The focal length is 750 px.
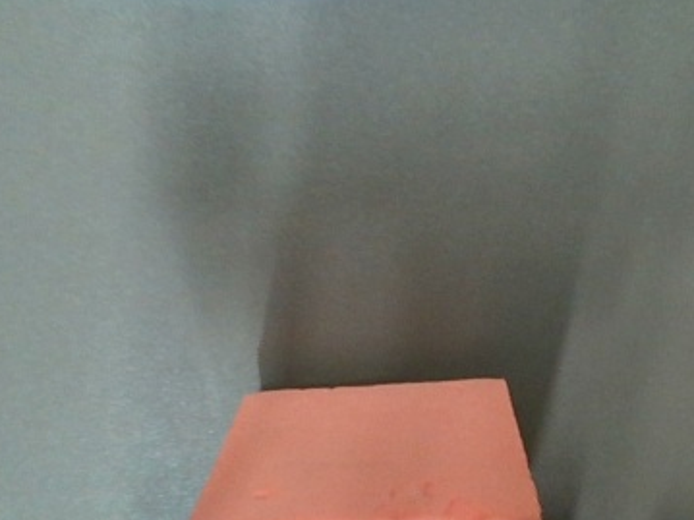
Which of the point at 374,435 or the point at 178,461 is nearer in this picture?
the point at 374,435

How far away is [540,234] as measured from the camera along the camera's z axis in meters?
0.179

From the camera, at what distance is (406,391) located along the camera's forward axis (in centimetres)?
16.7

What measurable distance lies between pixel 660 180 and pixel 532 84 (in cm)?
4.0

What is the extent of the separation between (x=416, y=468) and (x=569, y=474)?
0.080 m

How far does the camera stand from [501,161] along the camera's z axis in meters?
0.174

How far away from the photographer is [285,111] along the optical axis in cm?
17.1

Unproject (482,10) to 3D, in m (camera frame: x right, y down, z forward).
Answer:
(0.030, -0.055, 0.166)

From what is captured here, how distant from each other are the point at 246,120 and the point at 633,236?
96 mm

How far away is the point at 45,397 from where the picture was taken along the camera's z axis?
189 millimetres

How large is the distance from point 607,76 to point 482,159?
0.034 meters

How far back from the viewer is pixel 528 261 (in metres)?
0.181

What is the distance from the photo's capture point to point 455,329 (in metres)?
0.185

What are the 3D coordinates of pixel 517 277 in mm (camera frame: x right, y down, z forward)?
(42, 4, 182)

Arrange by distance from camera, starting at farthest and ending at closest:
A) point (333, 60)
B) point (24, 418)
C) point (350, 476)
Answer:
point (24, 418)
point (333, 60)
point (350, 476)

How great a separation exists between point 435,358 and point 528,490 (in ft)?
0.207

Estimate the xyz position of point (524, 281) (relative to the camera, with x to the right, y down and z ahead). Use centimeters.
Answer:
(4.4, 0.5, 18.2)

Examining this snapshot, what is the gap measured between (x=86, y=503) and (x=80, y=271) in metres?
0.063

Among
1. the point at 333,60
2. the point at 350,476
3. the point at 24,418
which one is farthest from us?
the point at 24,418

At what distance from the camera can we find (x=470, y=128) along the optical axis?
0.172 meters

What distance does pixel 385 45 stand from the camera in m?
0.168

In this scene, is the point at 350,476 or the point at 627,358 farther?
the point at 627,358

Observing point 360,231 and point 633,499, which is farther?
point 633,499
